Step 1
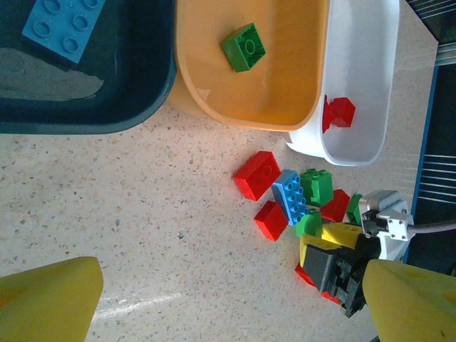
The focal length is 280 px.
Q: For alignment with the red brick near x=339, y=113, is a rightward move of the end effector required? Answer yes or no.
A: yes
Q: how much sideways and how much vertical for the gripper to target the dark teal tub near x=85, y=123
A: left: 82 mm and up: 27 mm
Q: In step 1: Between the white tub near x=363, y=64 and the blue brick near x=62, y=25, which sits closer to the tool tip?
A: the blue brick
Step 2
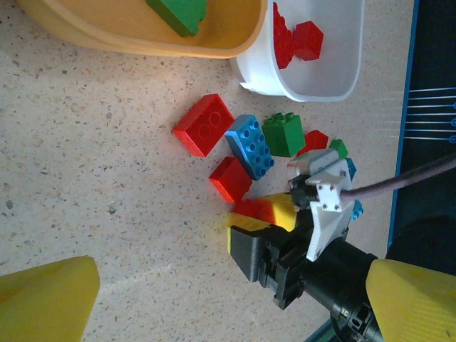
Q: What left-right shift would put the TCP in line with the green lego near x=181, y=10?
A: left: 40 mm
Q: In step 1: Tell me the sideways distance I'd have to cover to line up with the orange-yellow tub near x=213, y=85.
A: left: 18 mm
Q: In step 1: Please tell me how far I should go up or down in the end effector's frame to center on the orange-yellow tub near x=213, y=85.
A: up: 24 mm
